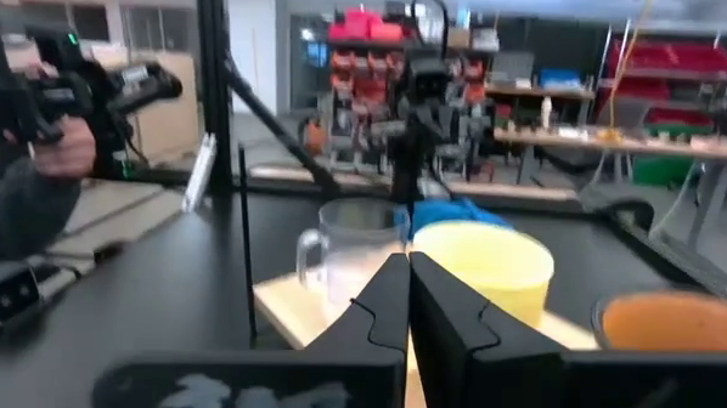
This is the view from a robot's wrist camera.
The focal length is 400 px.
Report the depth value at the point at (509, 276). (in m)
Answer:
About 0.25 metres.
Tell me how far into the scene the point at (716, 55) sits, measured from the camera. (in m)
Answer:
About 3.23 metres.
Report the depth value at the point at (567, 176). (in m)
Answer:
About 2.97 metres.
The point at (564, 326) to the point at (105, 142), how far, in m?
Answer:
About 0.80 metres.
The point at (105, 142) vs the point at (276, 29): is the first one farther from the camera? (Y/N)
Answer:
N.
